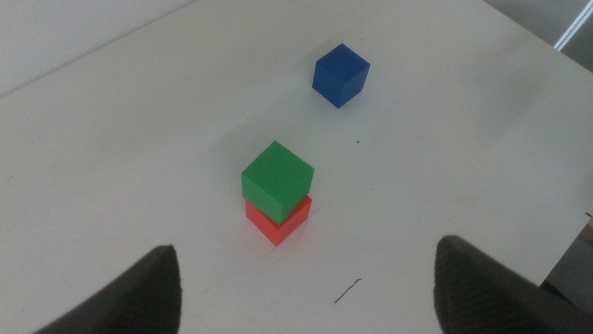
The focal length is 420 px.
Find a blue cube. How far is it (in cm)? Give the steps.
Position in the image: (340, 68)
Edge pixels: (323, 95), (356, 54)
Apparent size = √((356 − 323)² + (95 − 54)²) = 53 px
True size ≈ 7.0 cm
Depth = focal length × true size / apparent size = 420 × 7.0 / 53 = 55.5 cm
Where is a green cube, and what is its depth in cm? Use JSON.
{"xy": [276, 177], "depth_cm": 38.0}
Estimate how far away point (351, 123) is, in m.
0.569
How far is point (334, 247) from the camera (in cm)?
47.6
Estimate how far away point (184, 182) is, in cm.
51.2
